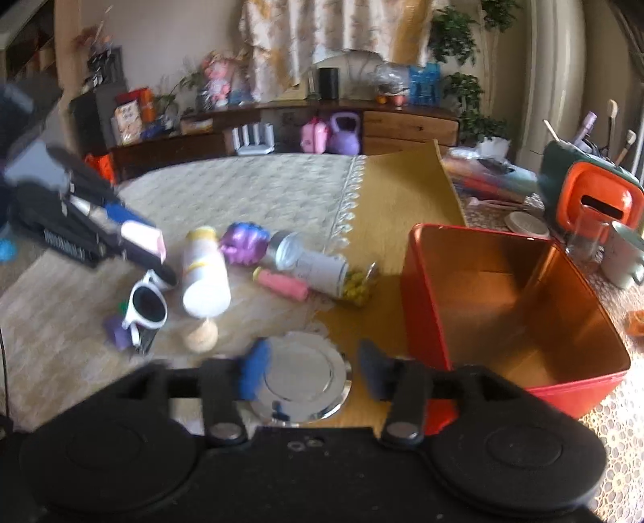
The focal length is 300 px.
> Estimate the distance that separates the open red box located at (515,298) and point (222,241). Use mm. Reply in plain English.
Close to 327 millimeters.
> Depth estimate for point (495,120), please. Use mm. Reply in plain English.
Close to 1260 millimeters.
> Distance of point (126,459) from the lens in mm? Reply in plain English.
Estimated at 40 millimeters.
> What's the depth of point (508,268) in this frame in mm? Reply in plain English.
About 287 millimeters.
> Is the pink tray located at (143,237) nearer the camera than the open red box located at (515,298) is? Return a boolean.
True
